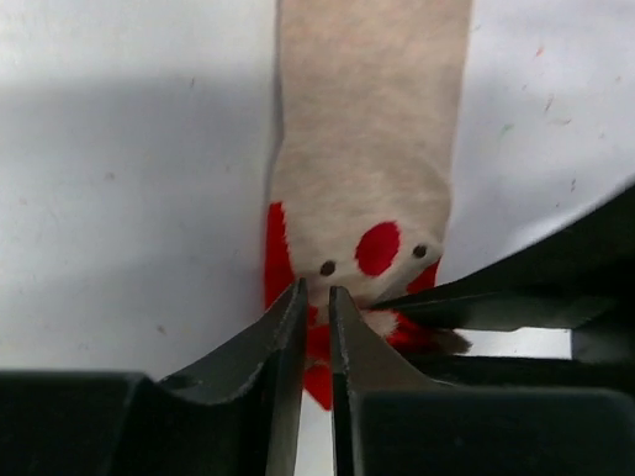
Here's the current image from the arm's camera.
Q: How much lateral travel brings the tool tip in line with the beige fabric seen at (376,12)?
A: Just about 1.9 cm to the right.
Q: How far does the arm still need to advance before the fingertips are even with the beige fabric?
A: 8.7 cm ahead.
